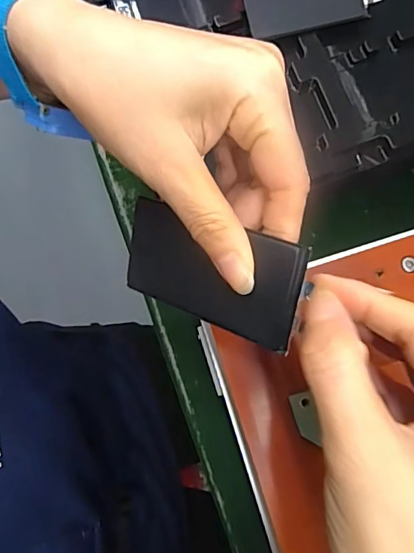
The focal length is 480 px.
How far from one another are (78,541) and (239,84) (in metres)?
0.21

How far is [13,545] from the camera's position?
0.659ft

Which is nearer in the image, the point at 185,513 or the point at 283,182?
the point at 283,182

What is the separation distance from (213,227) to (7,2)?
0.12m

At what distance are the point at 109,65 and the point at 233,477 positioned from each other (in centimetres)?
28.2

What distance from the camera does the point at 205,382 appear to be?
14.08 inches

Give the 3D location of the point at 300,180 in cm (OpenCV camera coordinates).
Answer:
(3.4, -3.5, 17.3)

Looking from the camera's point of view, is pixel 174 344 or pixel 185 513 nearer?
pixel 174 344

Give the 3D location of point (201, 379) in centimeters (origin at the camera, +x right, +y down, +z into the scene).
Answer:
(-0.3, 7.7, 35.9)

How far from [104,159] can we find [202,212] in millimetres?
243

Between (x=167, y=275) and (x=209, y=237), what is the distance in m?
0.04

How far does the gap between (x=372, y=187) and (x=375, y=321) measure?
0.25 m

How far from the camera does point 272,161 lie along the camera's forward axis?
17.1 cm

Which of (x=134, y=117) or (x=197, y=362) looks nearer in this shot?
(x=134, y=117)

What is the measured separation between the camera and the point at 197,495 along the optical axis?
57.6 centimetres

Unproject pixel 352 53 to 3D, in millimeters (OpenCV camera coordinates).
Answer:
(108, -164, 350)

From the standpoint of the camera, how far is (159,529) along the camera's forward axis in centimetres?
43.3

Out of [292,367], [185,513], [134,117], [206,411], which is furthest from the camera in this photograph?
[185,513]

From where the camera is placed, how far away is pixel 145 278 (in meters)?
0.22

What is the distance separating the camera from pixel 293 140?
16.7 cm

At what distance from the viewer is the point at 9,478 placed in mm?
209

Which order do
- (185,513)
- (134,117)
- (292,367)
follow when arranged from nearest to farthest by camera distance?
(134,117) → (292,367) → (185,513)

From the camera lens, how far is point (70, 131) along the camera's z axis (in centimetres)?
22.3
